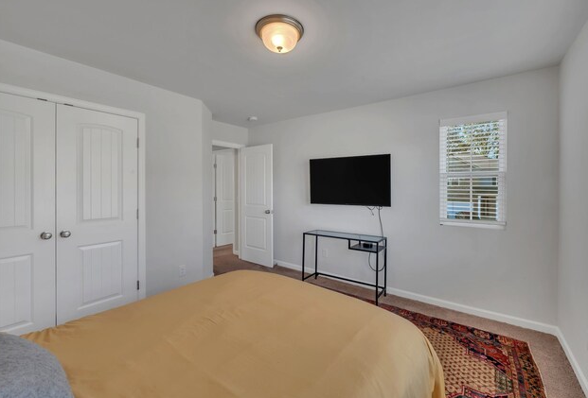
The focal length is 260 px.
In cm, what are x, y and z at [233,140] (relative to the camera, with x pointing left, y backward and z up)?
(105, -456, 102)

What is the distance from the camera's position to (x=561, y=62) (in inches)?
90.8

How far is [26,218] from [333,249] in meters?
3.30

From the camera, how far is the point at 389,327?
4.25 feet

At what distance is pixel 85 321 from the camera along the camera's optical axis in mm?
1327

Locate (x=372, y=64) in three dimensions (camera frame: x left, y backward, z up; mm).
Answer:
(-706, -2364, 1209)

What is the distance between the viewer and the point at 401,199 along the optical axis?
323 cm

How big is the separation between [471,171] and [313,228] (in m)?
2.14

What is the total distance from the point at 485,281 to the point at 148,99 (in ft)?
13.3

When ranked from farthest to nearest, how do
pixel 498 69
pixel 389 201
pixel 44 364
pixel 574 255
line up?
1. pixel 389 201
2. pixel 498 69
3. pixel 574 255
4. pixel 44 364

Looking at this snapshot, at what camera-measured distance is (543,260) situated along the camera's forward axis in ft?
8.12

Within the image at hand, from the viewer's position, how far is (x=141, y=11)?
1675mm

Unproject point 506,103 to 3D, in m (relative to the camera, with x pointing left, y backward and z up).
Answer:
(-2.09, -2.60, 0.94)

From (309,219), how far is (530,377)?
2.81 metres

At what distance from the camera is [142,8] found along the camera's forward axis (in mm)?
1651

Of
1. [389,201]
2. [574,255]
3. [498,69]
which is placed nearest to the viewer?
[574,255]

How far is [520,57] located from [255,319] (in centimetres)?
293

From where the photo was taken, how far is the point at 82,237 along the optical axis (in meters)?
2.40

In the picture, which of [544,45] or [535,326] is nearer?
[544,45]

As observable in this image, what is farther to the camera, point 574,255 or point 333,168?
point 333,168

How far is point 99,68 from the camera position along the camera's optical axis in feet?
8.03

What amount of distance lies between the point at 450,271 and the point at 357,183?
1.45m

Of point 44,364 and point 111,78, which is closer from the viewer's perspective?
point 44,364
